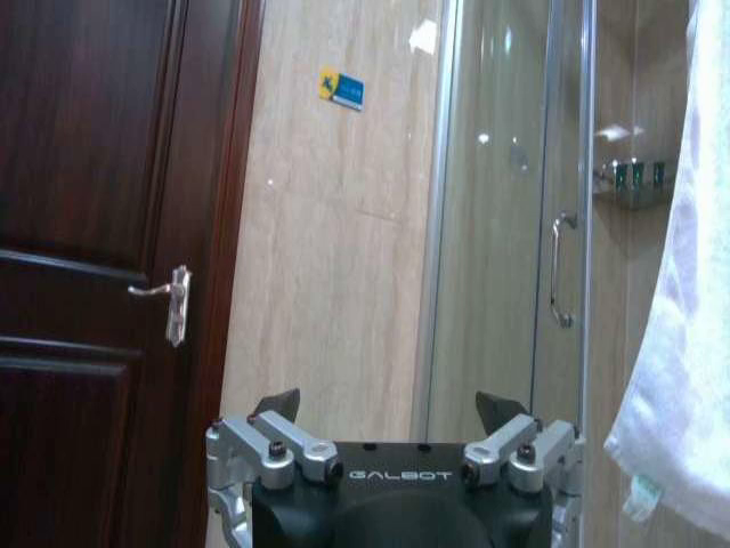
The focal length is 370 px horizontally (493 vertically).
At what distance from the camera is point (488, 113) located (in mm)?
1039

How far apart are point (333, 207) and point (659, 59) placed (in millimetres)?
1333

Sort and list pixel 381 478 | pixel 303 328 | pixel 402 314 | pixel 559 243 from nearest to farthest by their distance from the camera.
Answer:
pixel 381 478 < pixel 559 243 < pixel 303 328 < pixel 402 314

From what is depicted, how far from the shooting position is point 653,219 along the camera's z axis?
1366mm

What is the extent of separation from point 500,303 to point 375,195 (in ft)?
1.33

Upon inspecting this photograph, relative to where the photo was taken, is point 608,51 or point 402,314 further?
point 608,51

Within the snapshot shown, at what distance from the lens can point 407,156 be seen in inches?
42.83

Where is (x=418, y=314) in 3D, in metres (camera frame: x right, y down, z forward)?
(0.139, 0.079, 1.077)

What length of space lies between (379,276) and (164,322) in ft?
1.83

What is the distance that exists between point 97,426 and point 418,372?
801 mm

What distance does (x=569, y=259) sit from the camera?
697mm

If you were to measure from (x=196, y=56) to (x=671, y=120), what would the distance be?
62.64 inches

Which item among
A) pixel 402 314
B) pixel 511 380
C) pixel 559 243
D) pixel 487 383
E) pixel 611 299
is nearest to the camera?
pixel 559 243

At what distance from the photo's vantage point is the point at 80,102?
88.2 centimetres

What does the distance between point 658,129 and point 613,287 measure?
0.47 meters

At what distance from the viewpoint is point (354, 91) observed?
1.04m

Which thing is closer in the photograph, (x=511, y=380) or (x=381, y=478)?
(x=381, y=478)

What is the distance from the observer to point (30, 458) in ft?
2.70

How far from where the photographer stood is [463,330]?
1.00 meters

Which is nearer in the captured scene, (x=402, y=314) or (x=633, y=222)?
(x=402, y=314)

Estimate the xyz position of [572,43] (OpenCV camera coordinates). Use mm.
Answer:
(415, -360, 757)

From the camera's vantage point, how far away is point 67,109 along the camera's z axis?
2.860 feet

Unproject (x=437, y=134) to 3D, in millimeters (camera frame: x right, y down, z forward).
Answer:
(202, -324, 1113)
